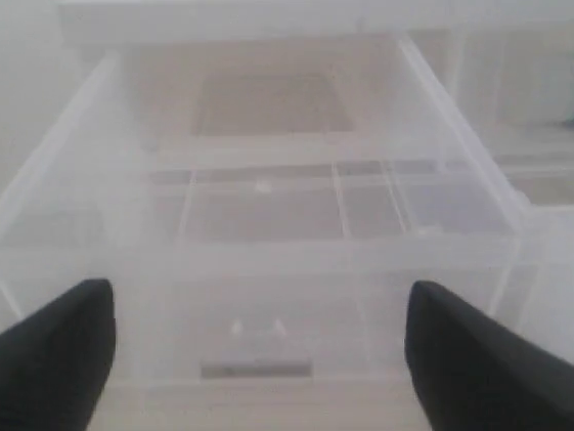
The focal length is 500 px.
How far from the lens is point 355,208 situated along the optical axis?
280 millimetres

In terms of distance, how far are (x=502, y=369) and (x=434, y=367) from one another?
2.7 cm

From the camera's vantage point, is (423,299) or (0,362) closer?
(0,362)

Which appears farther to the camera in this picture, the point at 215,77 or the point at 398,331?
the point at 398,331

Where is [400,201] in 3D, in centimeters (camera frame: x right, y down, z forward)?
(6.2, -0.8, 27.8)

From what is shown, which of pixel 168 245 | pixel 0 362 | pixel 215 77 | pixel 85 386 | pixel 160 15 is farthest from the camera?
pixel 168 245

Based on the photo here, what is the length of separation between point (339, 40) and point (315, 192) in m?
0.080

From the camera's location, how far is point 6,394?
7.1 cm

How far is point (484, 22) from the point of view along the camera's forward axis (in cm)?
22.5

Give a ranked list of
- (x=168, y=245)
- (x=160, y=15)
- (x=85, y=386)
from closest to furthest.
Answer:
1. (x=85, y=386)
2. (x=160, y=15)
3. (x=168, y=245)

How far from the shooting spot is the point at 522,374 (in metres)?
0.080

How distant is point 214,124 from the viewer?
0.840 feet

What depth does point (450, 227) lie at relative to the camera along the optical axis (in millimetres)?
287

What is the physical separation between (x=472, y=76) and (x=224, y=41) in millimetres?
122

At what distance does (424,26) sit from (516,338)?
0.170m

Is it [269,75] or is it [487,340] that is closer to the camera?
[487,340]

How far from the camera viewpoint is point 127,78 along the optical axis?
0.240 m

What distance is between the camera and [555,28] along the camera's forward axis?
24.2 centimetres

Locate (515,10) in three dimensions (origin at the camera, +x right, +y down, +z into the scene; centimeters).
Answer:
(10.0, -9.0, 22.4)

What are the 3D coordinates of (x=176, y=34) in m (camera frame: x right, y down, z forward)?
(-0.048, -0.079, 0.215)

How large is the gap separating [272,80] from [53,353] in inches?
7.32

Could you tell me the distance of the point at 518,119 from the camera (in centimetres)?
26.4

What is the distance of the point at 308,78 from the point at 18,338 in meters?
0.193
